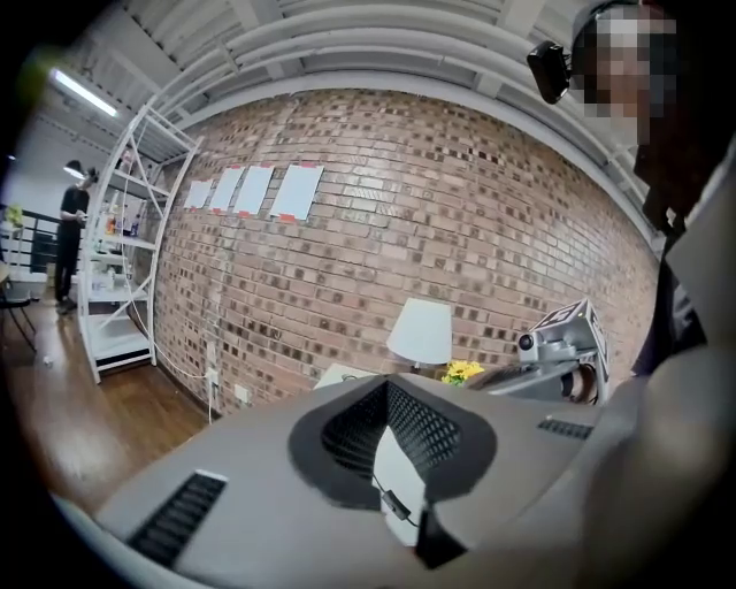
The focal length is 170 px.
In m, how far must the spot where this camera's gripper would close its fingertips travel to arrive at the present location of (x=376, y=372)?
0.67

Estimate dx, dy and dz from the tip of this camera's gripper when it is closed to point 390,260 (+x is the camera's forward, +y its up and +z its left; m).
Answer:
(0.603, 0.170, -0.037)

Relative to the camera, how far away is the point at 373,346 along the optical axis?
70.8 centimetres

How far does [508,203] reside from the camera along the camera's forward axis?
69.7 centimetres

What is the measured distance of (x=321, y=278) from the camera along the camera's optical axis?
721 mm

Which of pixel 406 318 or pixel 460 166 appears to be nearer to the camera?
pixel 406 318

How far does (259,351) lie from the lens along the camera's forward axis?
72.3 centimetres

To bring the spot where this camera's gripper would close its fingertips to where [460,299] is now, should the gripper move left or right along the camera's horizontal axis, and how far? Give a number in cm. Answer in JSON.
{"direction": "right", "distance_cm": 33.6}

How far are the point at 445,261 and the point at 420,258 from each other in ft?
0.36

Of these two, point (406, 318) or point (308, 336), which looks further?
point (308, 336)

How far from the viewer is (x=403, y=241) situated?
71.2cm

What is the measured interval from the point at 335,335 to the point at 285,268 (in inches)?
14.76

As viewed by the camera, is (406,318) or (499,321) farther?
(499,321)

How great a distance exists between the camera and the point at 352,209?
0.72 metres

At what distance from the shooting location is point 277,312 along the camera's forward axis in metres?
0.72

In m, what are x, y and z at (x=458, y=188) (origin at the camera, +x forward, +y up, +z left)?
(0.708, 0.472, -0.368)

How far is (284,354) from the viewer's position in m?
0.72

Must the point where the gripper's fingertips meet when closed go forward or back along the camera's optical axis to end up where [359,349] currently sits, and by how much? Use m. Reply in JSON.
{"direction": "forward", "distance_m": 0.600}

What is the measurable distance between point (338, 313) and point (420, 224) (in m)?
0.51

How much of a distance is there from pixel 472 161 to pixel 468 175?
0.332 feet

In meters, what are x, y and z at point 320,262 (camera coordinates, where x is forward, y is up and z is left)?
(0.723, 0.112, 0.256)

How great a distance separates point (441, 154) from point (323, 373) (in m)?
1.19

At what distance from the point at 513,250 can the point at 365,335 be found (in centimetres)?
78.9

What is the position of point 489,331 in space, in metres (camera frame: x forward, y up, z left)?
(0.690, -0.194, -0.490)

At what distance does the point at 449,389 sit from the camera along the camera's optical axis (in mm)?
83
